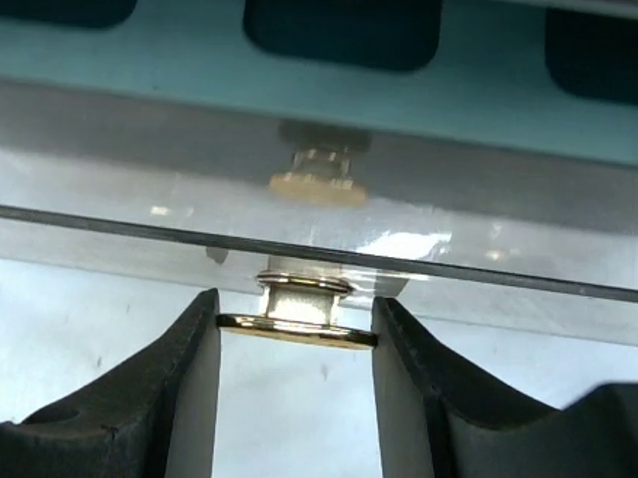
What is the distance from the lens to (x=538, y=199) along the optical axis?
0.250 m

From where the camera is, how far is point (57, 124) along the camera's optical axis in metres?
0.230

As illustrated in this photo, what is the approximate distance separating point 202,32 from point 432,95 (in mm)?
84

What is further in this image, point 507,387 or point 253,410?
point 253,410

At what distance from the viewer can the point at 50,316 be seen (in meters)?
0.257

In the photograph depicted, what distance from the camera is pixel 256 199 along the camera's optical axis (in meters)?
0.276

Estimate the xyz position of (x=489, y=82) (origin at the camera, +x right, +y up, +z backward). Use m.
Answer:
(0.060, 0.056, -0.203)

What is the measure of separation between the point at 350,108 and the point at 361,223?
0.088 meters

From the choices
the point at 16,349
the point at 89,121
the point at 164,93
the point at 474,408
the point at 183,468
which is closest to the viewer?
the point at 474,408

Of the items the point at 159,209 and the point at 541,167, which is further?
the point at 159,209

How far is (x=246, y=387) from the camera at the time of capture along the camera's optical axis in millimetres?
255

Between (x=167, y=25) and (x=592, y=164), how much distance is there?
159 millimetres

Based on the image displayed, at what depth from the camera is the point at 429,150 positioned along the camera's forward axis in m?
0.211

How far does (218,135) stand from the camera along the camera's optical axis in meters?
0.222

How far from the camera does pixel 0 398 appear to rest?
0.811ft

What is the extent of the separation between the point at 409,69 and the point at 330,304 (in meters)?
0.101

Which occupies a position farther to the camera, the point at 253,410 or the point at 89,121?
the point at 253,410

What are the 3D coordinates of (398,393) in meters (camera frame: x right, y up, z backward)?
(0.014, -0.028, -0.104)

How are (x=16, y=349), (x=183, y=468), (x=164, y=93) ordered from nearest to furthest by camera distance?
(x=183, y=468)
(x=164, y=93)
(x=16, y=349)

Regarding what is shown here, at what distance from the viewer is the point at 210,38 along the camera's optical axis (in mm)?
200

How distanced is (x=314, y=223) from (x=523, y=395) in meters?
0.197

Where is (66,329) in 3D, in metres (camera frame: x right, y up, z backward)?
(-0.115, -0.041, -0.256)

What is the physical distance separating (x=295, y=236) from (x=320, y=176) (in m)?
0.051
